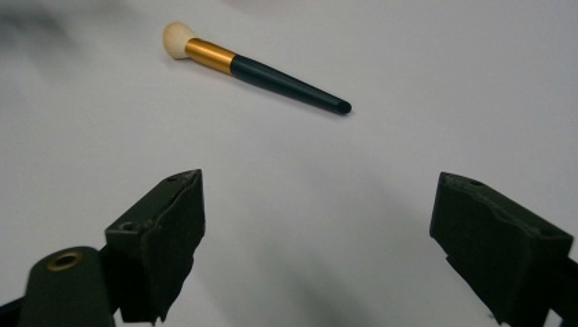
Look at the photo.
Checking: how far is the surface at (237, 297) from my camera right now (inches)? 5.7 in
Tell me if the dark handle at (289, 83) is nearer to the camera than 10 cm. no
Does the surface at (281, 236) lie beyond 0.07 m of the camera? yes
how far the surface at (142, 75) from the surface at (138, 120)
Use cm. 5.5 cm
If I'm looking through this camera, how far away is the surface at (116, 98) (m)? 0.240 m
